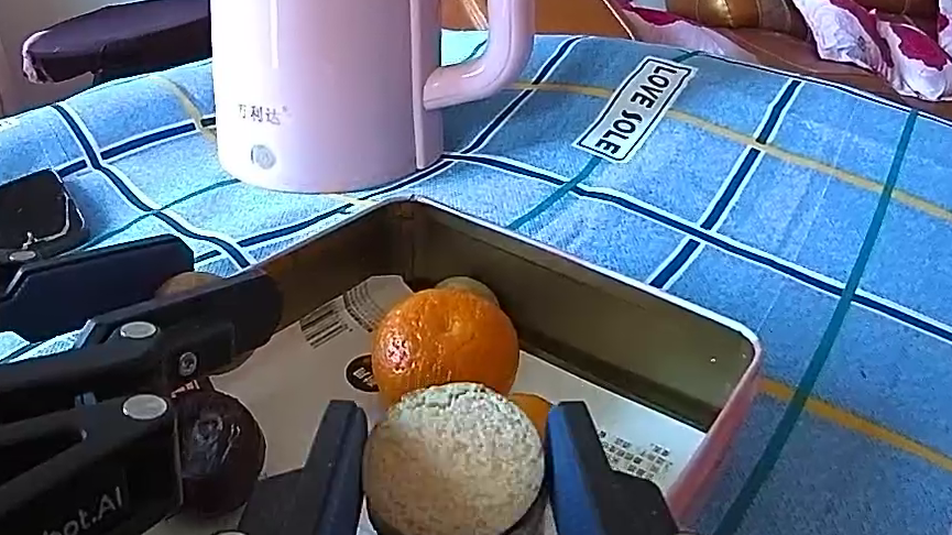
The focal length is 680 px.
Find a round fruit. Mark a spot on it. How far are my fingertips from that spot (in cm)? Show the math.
Where the fingertips would meet: at (456, 431), depth: about 12.9 cm
Round fruit: at (445, 334), depth: about 20.4 cm
Forward = object depth - fingertip depth = 20.4 - 12.9 = 7.5 cm
Right of the fingertips: about -0.3 cm
Down from the fingertips: about -1.0 cm
Total distance = sqrt(forward^2 + right^2 + down^2) = sqrt(7.5^2 + (-0.3)^2 + (-1.0)^2) = 7.6 cm
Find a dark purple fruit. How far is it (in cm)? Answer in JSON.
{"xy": [219, 433], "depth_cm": 17.9}
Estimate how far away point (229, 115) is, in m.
0.37
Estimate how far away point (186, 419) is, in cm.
18.1
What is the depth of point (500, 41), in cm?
33.9
